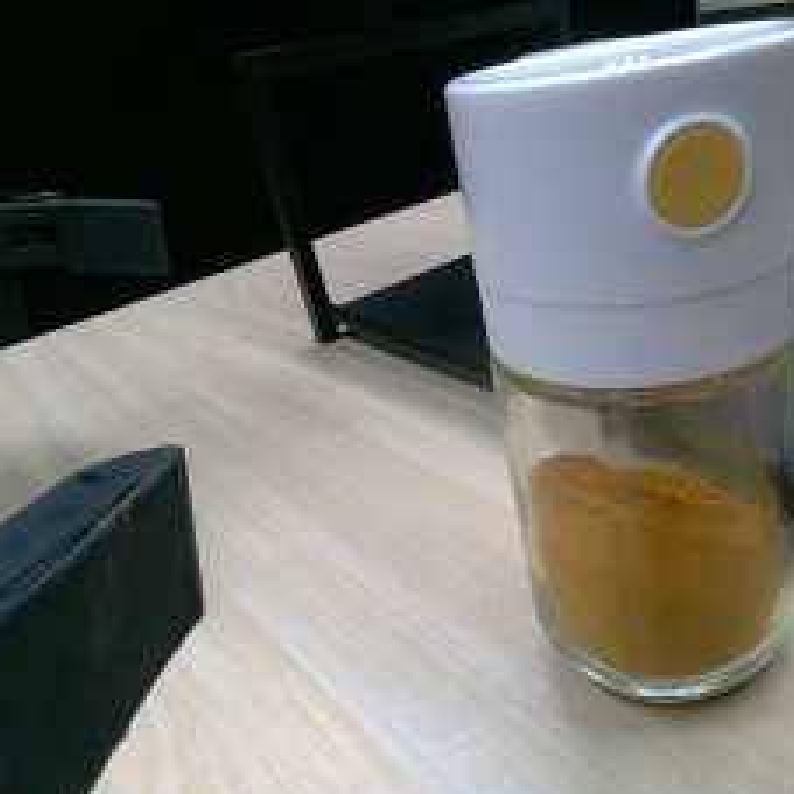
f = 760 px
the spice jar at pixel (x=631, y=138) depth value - 10 centimeters
